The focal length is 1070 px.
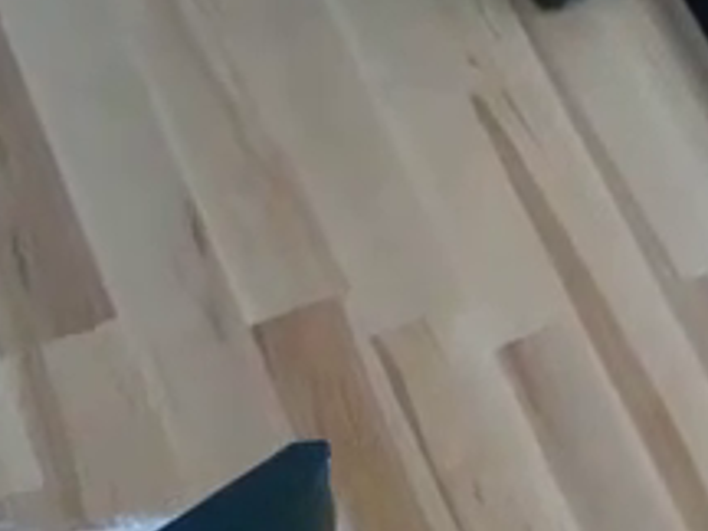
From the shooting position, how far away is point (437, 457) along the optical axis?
0.418 meters

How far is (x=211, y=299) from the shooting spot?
426 mm

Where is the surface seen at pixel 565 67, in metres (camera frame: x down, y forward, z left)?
(-0.096, 0.507, -0.103)

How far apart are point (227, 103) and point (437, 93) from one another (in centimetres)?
9.5

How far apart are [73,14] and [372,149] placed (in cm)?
13.6

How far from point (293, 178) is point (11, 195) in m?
0.110

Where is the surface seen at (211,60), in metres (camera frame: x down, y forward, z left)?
(-0.088, 0.469, 0.059)

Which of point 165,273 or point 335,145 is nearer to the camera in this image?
point 165,273

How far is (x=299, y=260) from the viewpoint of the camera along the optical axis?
440mm

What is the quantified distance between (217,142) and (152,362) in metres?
0.099

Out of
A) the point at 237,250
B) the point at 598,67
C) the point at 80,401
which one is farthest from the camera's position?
the point at 598,67

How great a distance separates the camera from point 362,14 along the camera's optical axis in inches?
19.48

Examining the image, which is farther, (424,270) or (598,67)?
(598,67)

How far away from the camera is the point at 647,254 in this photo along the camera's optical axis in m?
0.474

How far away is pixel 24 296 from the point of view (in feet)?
1.353

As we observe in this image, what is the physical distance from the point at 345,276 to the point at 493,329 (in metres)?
0.066

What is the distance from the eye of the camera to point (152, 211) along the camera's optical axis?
1.430 feet

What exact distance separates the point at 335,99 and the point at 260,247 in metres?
0.080

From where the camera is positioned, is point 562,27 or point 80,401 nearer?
point 80,401

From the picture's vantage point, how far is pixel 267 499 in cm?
9.0

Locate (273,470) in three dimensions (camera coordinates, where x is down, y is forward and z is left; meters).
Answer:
(0.019, 0.099, 0.007)

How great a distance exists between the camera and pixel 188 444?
40.2 centimetres

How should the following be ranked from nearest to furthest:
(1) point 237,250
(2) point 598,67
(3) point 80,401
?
1. (3) point 80,401
2. (1) point 237,250
3. (2) point 598,67
